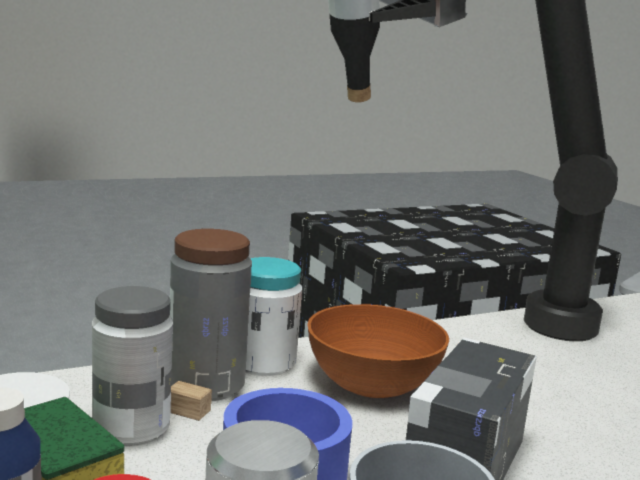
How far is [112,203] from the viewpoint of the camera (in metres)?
4.448

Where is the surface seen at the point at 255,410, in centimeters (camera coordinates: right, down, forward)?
(-5.0, 13.1, 59.3)

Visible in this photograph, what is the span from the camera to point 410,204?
5.045m

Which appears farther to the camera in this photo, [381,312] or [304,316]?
[304,316]

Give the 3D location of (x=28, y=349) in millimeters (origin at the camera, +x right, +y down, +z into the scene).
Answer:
(-951, 357, 2520)

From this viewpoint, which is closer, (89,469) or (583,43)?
(89,469)

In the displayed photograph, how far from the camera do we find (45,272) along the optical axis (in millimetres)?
3240

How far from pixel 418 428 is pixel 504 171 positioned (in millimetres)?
6243

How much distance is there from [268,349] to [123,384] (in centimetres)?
17.4

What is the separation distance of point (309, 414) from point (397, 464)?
13.7 cm

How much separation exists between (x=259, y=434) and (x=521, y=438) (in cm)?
34.2

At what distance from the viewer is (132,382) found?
0.578m

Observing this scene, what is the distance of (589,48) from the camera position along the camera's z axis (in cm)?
82.8

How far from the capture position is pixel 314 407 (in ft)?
1.961

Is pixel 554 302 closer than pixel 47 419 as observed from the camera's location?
No

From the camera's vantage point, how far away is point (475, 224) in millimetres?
2032

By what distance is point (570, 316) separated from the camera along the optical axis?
2.849 feet
